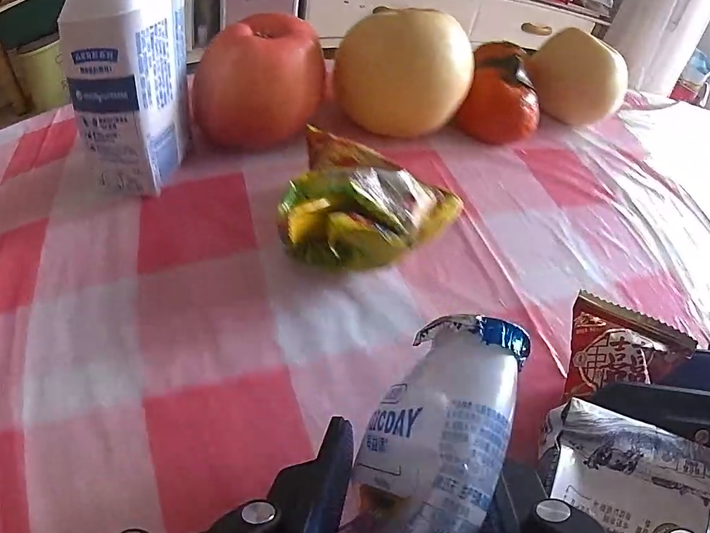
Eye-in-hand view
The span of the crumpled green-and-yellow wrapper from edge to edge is 2.3 inches.
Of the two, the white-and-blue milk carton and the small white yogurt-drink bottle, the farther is the white-and-blue milk carton.
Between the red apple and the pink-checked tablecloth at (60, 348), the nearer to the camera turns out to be the pink-checked tablecloth.
